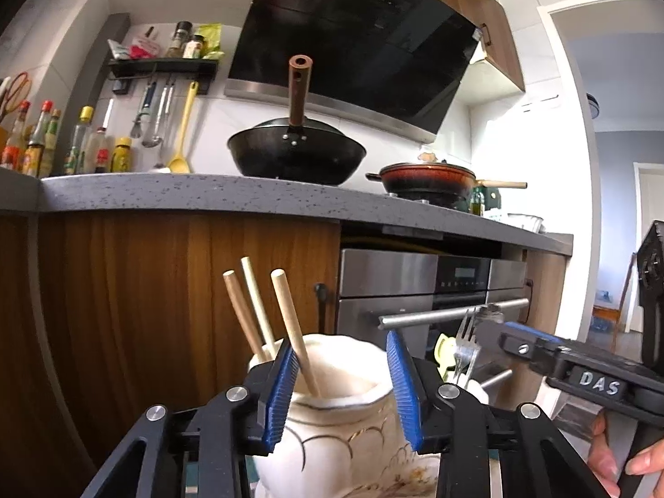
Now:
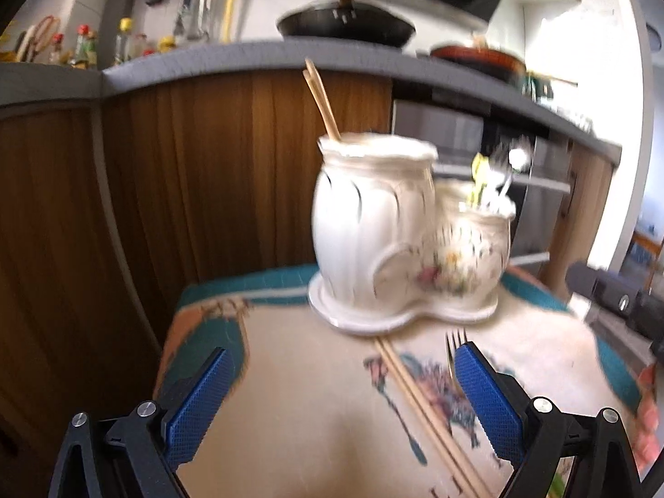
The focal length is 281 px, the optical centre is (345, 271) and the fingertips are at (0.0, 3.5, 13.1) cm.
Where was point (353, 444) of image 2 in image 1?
out of view
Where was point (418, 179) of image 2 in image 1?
[370, 418]
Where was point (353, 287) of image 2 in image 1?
out of view
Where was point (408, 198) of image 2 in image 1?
[363, 440]
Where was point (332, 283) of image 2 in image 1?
out of view
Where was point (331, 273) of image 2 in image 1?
out of view
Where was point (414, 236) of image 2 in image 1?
[371, 475]
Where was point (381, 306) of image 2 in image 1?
out of view
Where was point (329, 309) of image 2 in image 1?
out of view
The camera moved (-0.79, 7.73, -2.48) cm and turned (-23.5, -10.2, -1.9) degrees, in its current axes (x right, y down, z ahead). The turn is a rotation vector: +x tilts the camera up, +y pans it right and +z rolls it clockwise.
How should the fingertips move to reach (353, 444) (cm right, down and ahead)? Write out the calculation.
Same point in image 1: out of view, so can't triangulate
Depth by eye ≈ 15.0 cm
Right of the camera ≈ 0.5 cm
Down from the camera ≈ 10.7 cm
Offset = (right, down, depth) − fingertips = (0.5, 10.7, 15.0) − (0.0, 3.5, 13.1) = (0.5, 7.2, 1.9) cm
Between the fingers? no
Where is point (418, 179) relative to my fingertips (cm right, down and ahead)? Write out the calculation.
Same point in image 1: (370, 418)
Lens distortion: too large to triangulate
Depth by eye ≈ 16.8 cm
Right of the camera ≈ 4.6 cm
Down from the camera ≈ -5.8 cm
Offset = (right, down, depth) − fingertips = (4.6, -5.8, 16.8) − (0.0, 3.5, 13.1) = (4.6, -9.3, 3.7) cm
Between the fingers? no
